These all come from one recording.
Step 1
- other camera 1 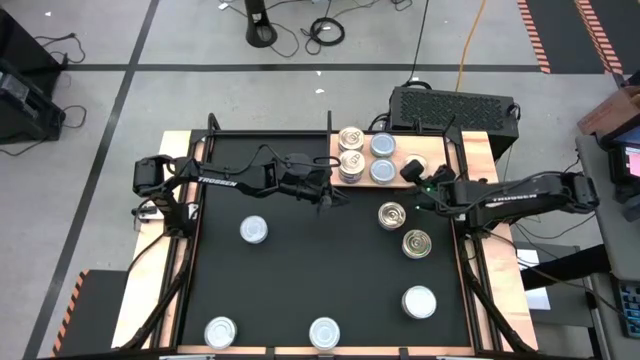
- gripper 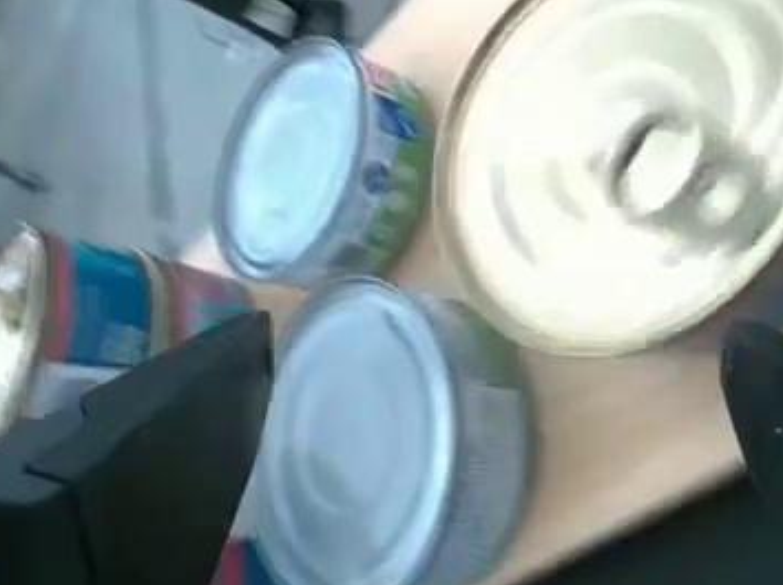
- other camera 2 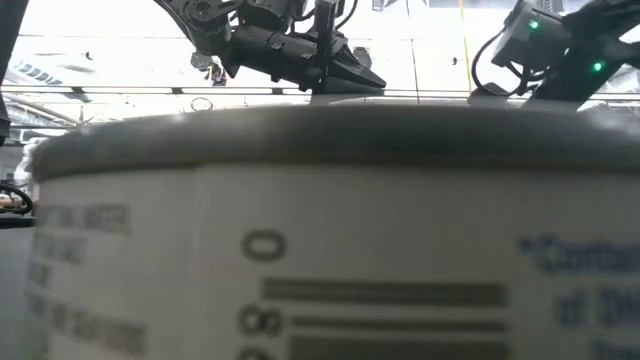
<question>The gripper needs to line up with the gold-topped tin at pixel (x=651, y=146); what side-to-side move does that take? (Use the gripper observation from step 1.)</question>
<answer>3.0 cm to the right</answer>
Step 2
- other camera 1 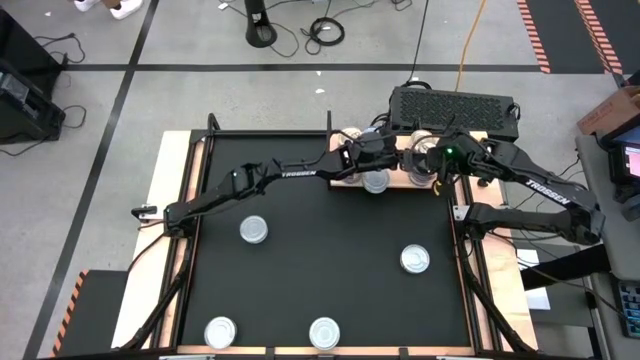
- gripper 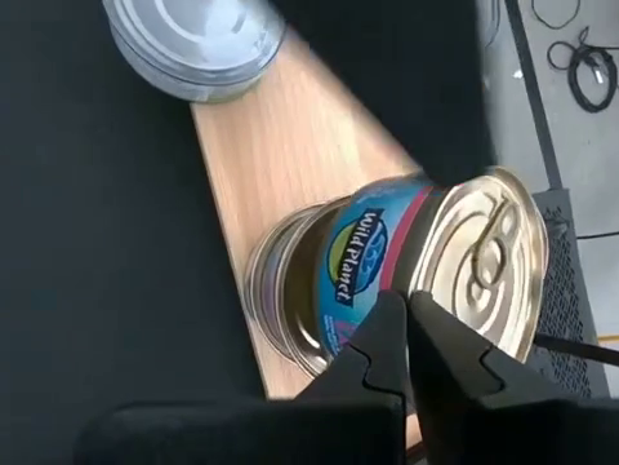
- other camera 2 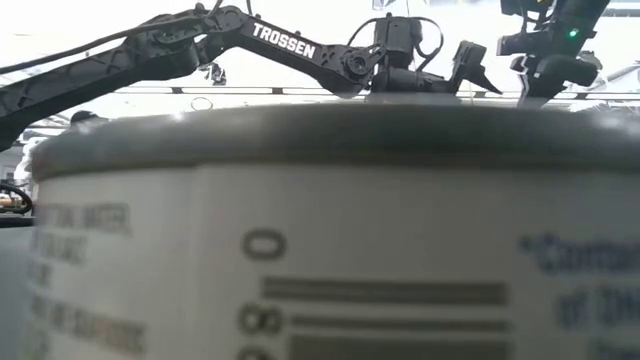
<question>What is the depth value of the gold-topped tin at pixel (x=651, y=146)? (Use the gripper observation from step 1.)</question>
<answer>roughly 13.5 cm</answer>
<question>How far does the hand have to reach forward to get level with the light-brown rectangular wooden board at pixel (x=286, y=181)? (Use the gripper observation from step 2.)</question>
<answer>roughly 14.5 cm</answer>
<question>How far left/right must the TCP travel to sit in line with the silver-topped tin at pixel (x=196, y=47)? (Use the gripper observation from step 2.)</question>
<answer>9.0 cm to the left</answer>
